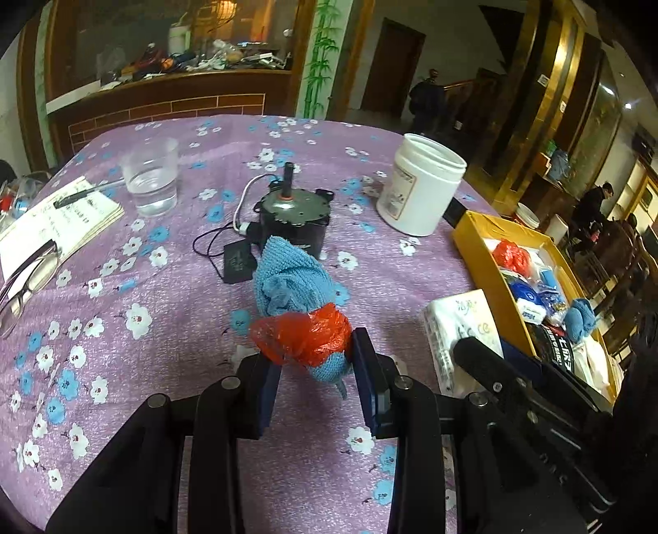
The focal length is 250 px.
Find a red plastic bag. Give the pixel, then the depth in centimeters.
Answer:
(302, 336), 9.7 centimeters

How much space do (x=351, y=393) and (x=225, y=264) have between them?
13.9 centimetres

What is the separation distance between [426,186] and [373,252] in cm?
9.4

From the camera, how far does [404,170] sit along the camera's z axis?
251 millimetres

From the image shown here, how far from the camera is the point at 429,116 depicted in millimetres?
2495

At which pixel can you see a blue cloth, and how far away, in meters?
[287, 279], 0.107 meters

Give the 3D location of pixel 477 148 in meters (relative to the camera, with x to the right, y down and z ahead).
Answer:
(1.425, -1.065, 1.714)

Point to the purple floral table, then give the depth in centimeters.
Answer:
[123, 328], 14.8 centimeters

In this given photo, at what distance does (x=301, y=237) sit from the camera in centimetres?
19.6

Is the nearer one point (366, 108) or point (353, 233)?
point (353, 233)

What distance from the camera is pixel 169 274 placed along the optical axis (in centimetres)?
19.0

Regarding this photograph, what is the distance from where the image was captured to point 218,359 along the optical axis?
0.516 feet

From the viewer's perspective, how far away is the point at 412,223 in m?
0.281

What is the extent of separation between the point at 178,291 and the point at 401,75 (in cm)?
528.0

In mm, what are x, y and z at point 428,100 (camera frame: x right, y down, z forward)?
(1329, -2002, 2290)

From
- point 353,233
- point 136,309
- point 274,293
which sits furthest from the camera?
point 353,233

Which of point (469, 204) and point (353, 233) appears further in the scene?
point (469, 204)

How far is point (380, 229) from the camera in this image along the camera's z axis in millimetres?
291

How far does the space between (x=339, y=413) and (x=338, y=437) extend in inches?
0.67

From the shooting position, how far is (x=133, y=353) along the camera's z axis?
14.2cm
